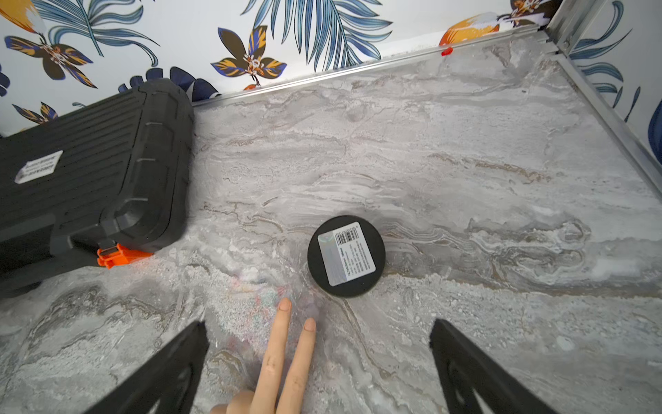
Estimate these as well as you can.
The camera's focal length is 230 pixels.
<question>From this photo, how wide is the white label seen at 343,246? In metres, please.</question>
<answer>0.049 metres</answer>
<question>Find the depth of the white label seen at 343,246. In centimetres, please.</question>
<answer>25.3 centimetres</answer>
